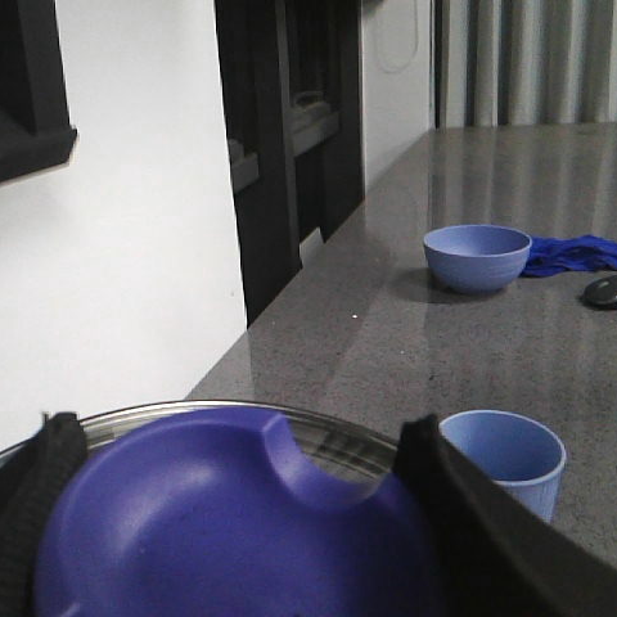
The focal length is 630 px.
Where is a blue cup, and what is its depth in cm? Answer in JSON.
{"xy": [501, 455], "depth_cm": 44.8}
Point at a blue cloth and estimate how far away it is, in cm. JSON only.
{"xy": [579, 251], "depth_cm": 95.5}
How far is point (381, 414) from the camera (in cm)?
64.4
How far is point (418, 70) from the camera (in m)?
2.291
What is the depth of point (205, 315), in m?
0.740
